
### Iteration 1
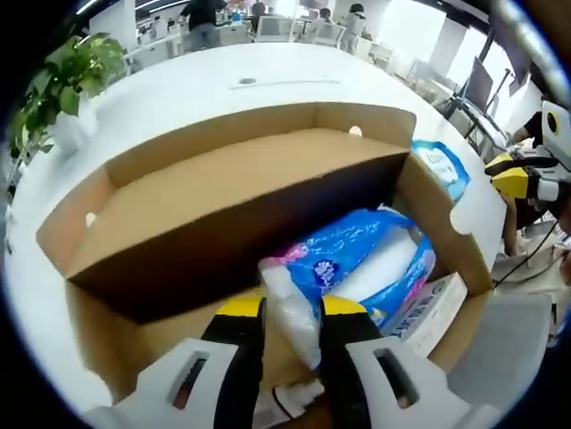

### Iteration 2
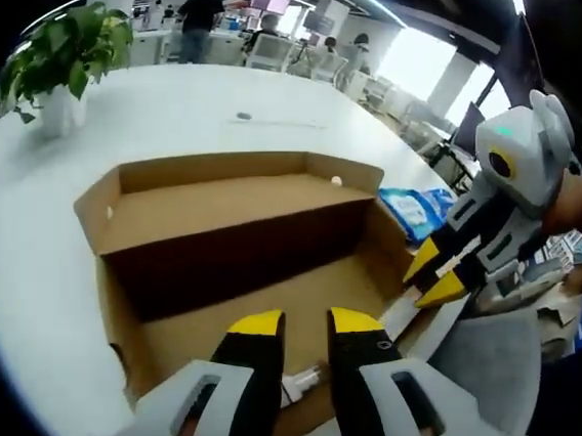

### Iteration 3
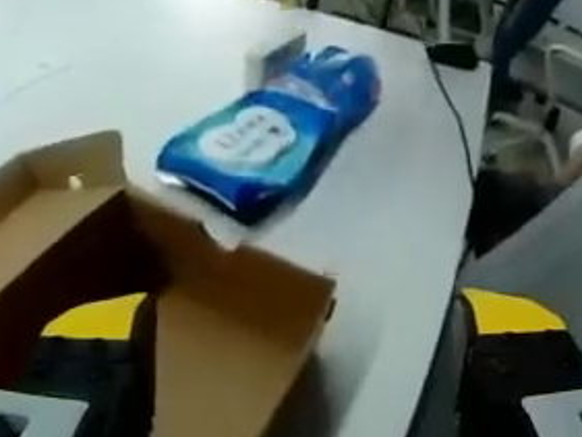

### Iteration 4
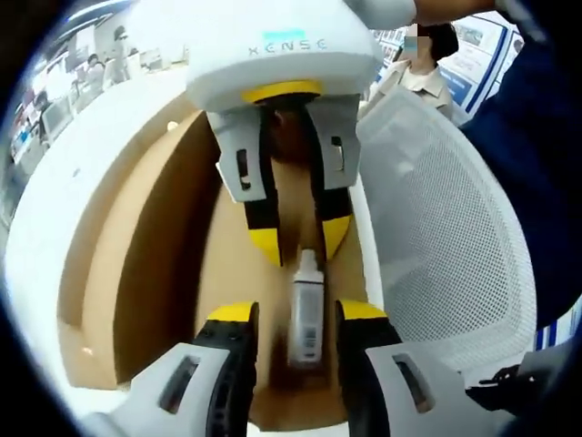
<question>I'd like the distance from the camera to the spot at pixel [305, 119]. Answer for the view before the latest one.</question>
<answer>It's roughly 46.1 centimeters from the lens.</answer>
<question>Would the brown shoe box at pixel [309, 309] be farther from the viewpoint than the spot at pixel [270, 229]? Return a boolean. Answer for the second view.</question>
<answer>true</answer>
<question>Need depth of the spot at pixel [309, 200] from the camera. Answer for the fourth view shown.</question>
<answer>Estimated at 23.3 centimeters.</answer>
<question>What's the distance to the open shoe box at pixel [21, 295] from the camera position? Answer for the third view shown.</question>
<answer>Around 22.0 centimeters.</answer>
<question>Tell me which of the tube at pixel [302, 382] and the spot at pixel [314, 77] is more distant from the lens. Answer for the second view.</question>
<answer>the spot at pixel [314, 77]</answer>
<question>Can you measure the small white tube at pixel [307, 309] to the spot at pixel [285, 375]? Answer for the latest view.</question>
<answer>6.8 centimeters</answer>
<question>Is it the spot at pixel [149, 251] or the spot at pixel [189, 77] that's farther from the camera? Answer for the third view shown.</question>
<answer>I'd go with the spot at pixel [189, 77].</answer>
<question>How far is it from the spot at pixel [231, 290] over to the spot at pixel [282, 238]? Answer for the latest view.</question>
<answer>Somewhere around 7.7 centimeters.</answer>
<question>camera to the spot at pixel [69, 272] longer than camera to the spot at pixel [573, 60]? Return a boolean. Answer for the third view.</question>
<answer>false</answer>
